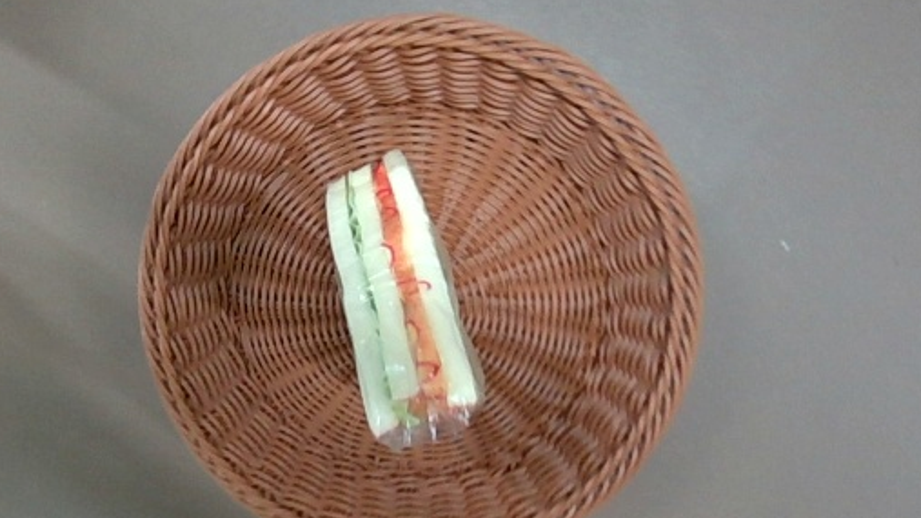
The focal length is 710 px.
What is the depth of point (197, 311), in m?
0.40
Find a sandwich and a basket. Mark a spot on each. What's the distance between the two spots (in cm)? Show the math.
Sandwich: at (402, 300), depth ~ 32.5 cm
Basket: at (215, 391), depth ~ 41.0 cm
Offset across the image ~ 11.7 cm
Depth offset = 41.0 - 32.5 = 8.5 cm
Total distance = sqrt(offset across the image**2 + depth offset**2) = sqrt(11.7**2 + 8.5**2) = 14.5 cm
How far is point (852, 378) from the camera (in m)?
0.41
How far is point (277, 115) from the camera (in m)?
0.36
